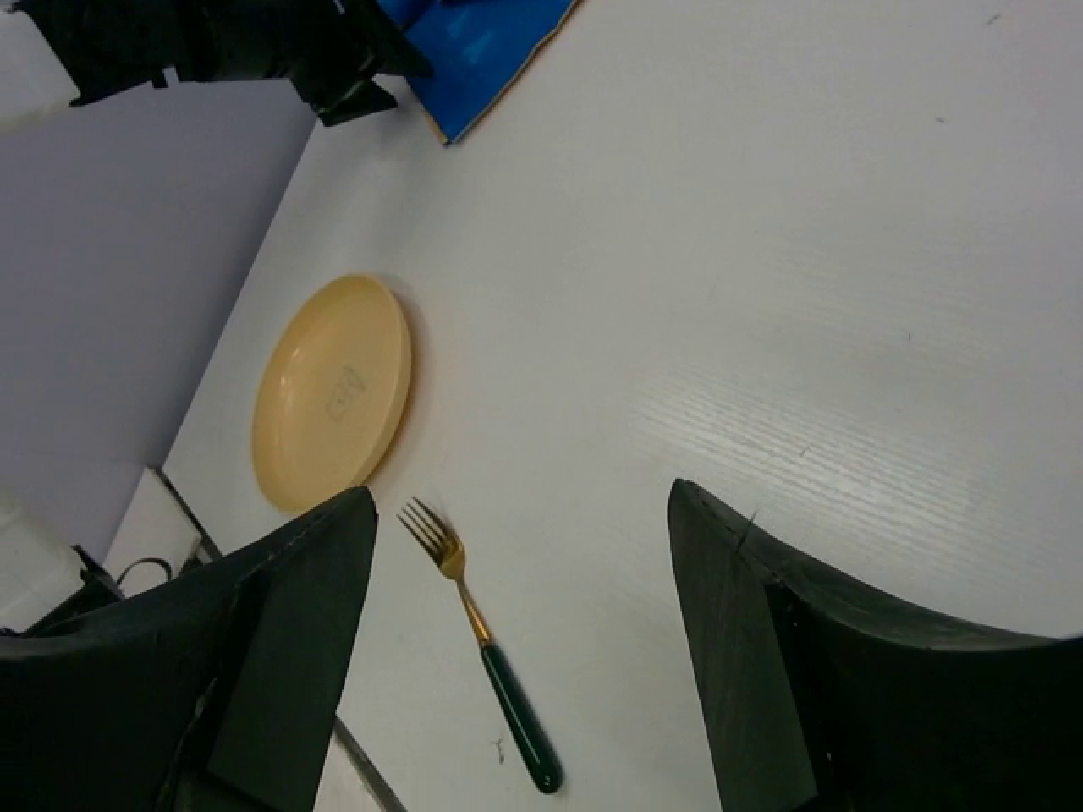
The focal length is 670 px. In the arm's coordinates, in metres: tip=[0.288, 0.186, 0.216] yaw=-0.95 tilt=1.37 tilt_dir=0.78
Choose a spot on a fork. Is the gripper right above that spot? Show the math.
Fork: at (430, 532)
Where the gripper would land: (805, 601)
Error right in the image ≈ -0.228 m
Error up in the image ≈ 0.067 m
Image right, in the arm's axes = (cos(yaw), sin(yaw)) = (cos(-0.95), sin(-0.95)) = (0.582, -0.813)
Image up, in the arm's axes = (-sin(yaw), cos(yaw)) = (0.813, 0.582)
Move = error right × image right + error up × image up = -0.228 × (0.582, -0.813) + 0.067 × (0.813, 0.582) = (-0.078, 0.224) m
Target = tip + move = (0.288, 0.186) + (-0.078, 0.224) = (0.210, 0.410) m
Length of the move = √((-0.078)² + 0.224²) = 0.237 m
Lined up (within 0.02 m)? 0.237 ≥ 0.02, so no
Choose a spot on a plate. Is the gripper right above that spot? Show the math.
Plate: at (335, 376)
Where the gripper would land: (805, 601)
Error right in the image ≈ -0.346 m
Error up in the image ≈ 0.217 m
Image right, in the arm's axes = (cos(yaw), sin(yaw)) = (cos(-0.95), sin(-0.95)) = (0.582, -0.813)
Image up, in the arm's axes = (-sin(yaw), cos(yaw)) = (0.813, 0.582)
Move = error right × image right + error up × image up = -0.346 × (0.582, -0.813) + 0.217 × (0.813, 0.582) = (-0.025, 0.408) m
Target = tip + move = (0.288, 0.186) + (-0.025, 0.408) = (0.263, 0.594) m
Length of the move = √((-0.025)² + 0.408²) = 0.409 m
Lined up (within 0.02 m)? 0.409 ≥ 0.02, so no
